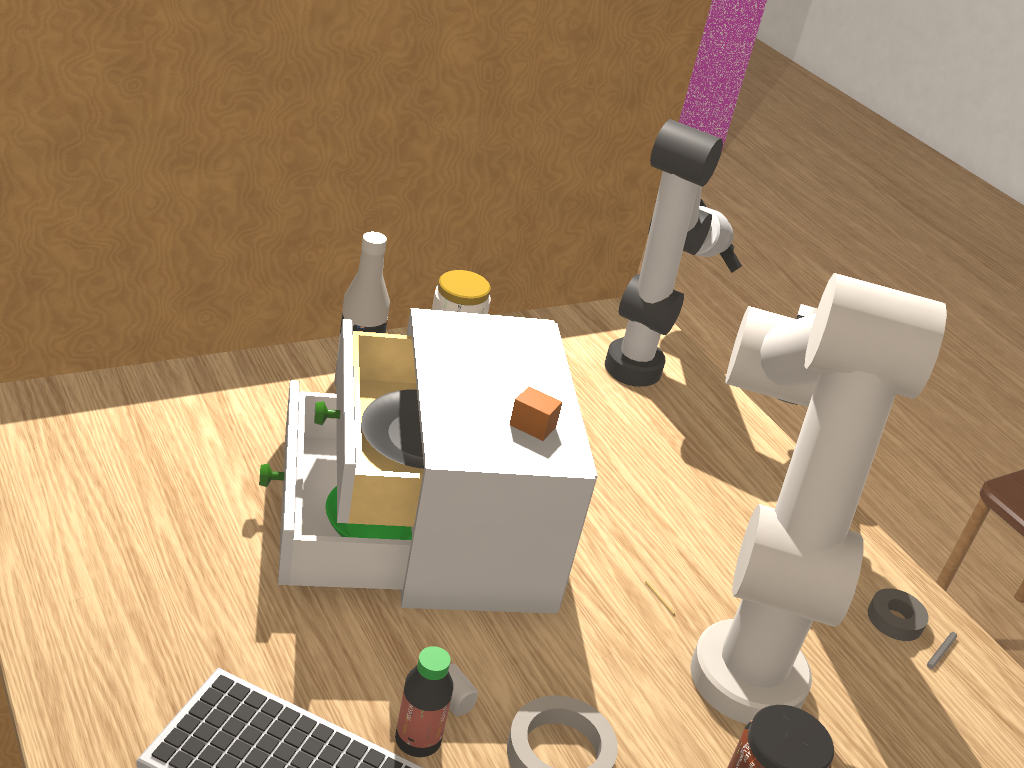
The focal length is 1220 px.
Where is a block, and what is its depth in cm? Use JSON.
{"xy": [535, 413], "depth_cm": 130.1}
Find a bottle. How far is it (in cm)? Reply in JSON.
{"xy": [425, 704], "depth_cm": 115.6}
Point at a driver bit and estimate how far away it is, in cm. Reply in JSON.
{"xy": [941, 650], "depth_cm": 144.4}
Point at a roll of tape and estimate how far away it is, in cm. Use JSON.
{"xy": [563, 715], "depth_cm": 125.8}
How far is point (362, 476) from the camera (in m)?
1.26
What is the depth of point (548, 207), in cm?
187.0
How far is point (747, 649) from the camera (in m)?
1.29
